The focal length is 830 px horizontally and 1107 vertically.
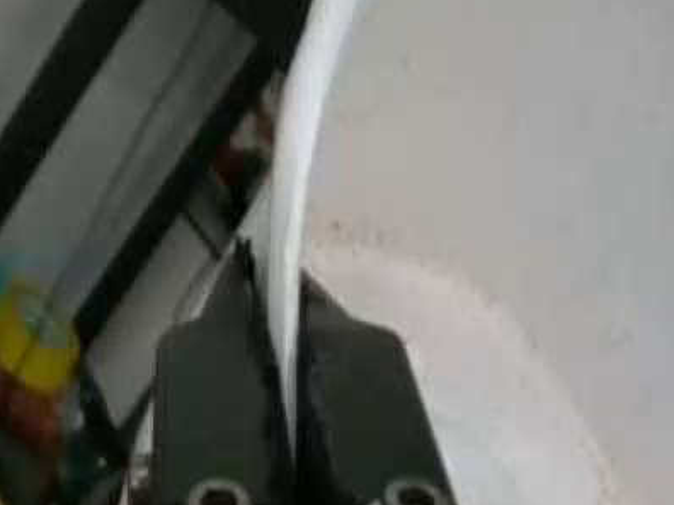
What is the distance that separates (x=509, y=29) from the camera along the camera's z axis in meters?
0.203

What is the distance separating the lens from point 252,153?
205.6 centimetres

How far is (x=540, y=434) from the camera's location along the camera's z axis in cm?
23.0

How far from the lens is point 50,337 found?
1.024m

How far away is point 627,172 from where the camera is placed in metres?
0.224

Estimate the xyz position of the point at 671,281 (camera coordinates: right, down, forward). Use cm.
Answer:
(8.4, 0.6, 23.0)

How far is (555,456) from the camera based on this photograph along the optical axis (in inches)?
9.08

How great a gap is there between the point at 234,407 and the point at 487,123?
0.126m

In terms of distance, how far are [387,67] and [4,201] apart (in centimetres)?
82.3

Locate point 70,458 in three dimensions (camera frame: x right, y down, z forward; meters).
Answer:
(-0.387, 0.223, 1.145)

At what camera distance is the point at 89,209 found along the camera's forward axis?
1267mm

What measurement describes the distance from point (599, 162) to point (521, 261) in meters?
0.026

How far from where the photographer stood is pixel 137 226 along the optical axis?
1.419 m
